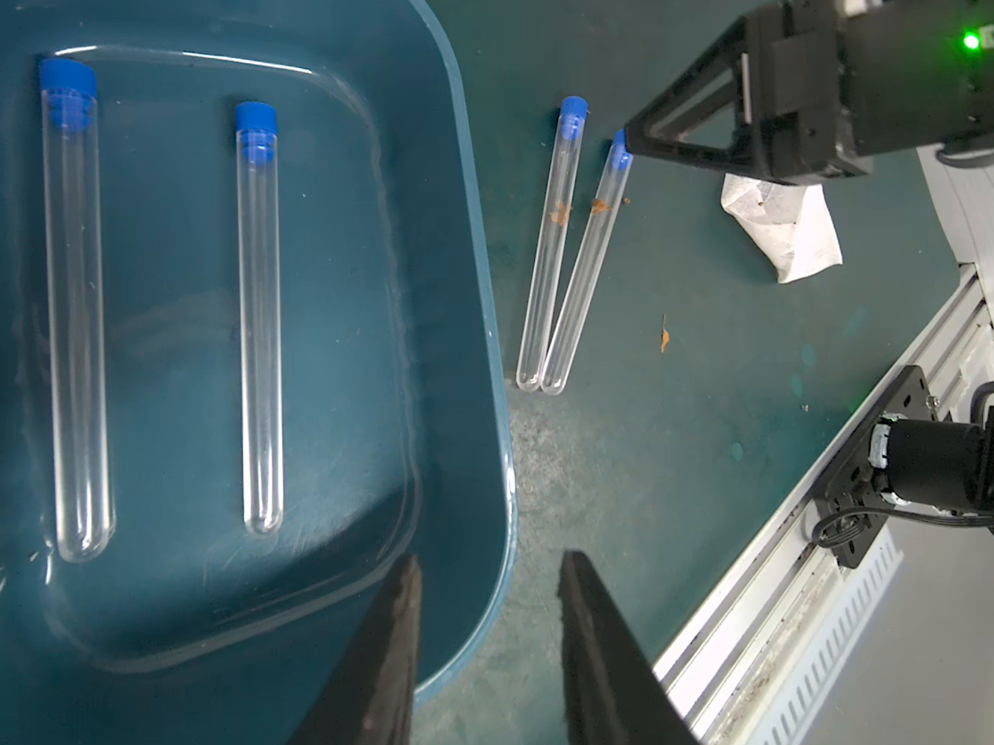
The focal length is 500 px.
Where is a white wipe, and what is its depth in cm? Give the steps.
Location: (784, 216)
Edge pixels: (746, 232), (827, 206)
Apparent size = √((827 - 746)² + (232 - 206)²) = 85 px
Actual size ≈ 5.9 cm
Distance from the camera = focal length · actual size / apparent size = 500 · 5.9 / 85 = 34.7 cm
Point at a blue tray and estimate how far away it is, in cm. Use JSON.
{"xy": [155, 655], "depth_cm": 17.7}
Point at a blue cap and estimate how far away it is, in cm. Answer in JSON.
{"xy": [60, 72], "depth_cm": 17.3}
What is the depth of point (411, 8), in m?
0.18
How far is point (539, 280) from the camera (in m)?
0.28
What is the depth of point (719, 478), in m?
0.33
